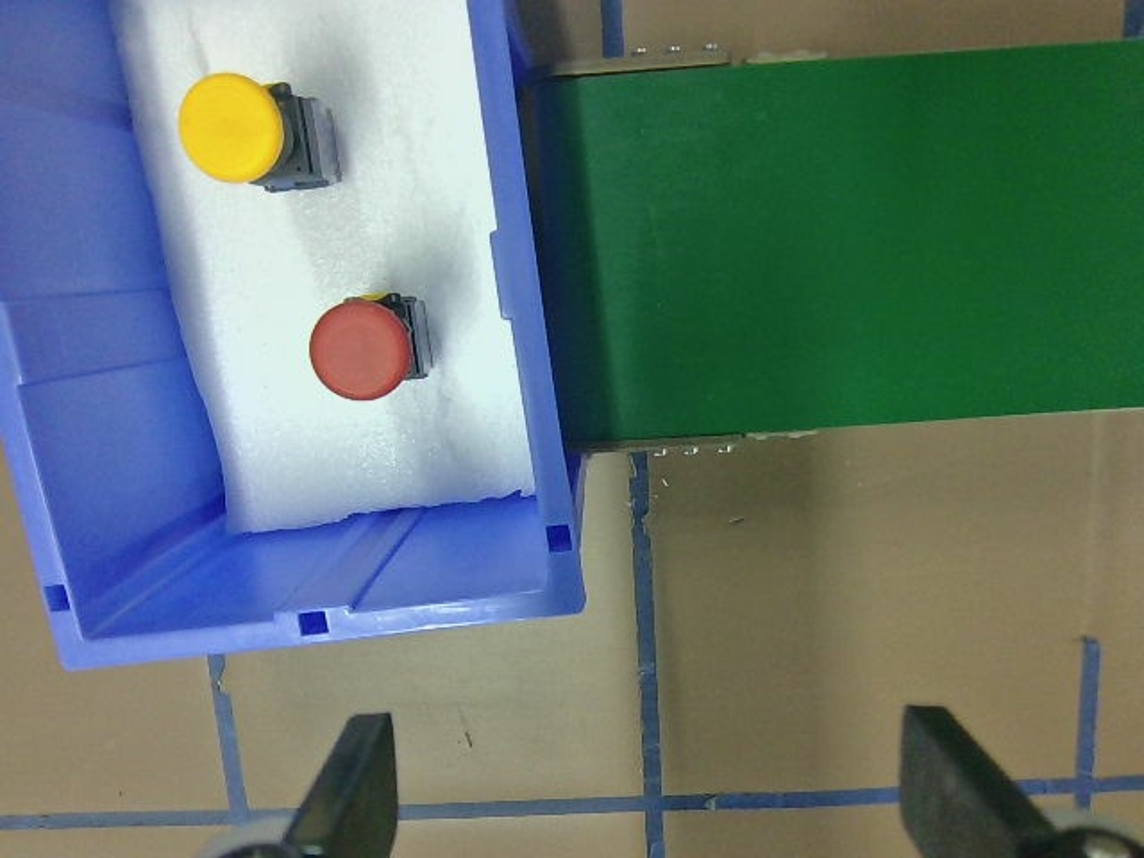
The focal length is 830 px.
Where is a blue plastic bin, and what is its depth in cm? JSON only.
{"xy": [140, 567], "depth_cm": 34.7}
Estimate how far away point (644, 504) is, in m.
0.434
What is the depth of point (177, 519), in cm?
37.7
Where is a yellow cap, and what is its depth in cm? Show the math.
Pixel: (233, 133)
Edges: (231, 74), (231, 181)
Size in the image = 181 − 74 = 107 px
Physical size ≈ 3.7 cm
Distance = focal length × physical size / size in the image = 830 × 3.7 / 107 = 28.7 cm
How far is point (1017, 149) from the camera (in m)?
0.329
